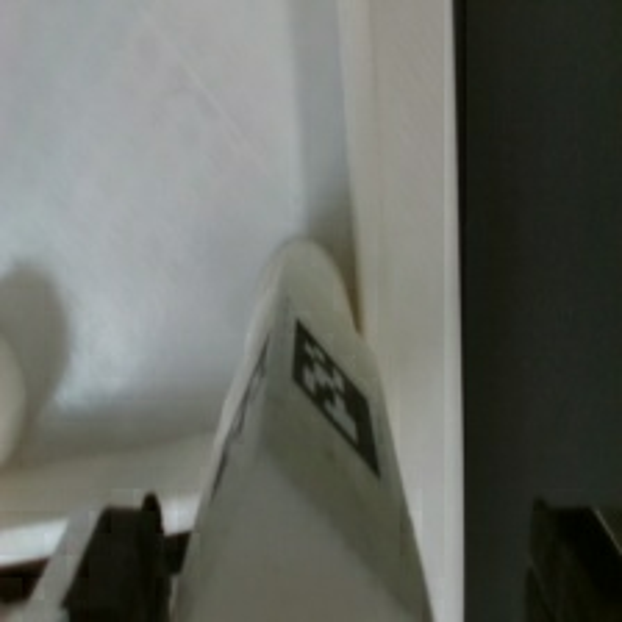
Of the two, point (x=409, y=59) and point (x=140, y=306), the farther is point (x=140, y=306).
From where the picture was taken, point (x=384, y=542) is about 6.9 centimetres away.
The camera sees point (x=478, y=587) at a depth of 17.5 centimetres.
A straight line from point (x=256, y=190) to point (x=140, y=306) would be 4.7 centimetres long.
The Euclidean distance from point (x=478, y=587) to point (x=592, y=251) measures 8.3 centimetres.
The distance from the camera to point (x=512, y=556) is 17.3 centimetres.
